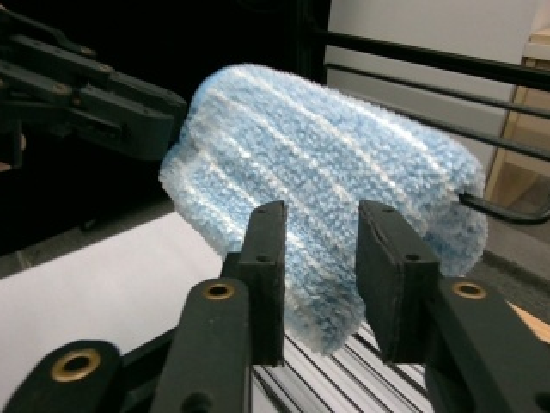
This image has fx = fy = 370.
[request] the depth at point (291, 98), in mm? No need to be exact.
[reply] 178 millimetres
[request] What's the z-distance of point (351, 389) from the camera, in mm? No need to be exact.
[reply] 338 millimetres
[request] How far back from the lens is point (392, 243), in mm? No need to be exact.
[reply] 81 millimetres
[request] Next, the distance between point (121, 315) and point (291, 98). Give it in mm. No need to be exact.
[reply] 350 millimetres
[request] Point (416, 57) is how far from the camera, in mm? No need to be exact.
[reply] 1030 millimetres
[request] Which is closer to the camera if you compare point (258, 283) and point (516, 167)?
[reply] Point (258, 283)
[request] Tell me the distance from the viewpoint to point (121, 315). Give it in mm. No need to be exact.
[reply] 423 millimetres
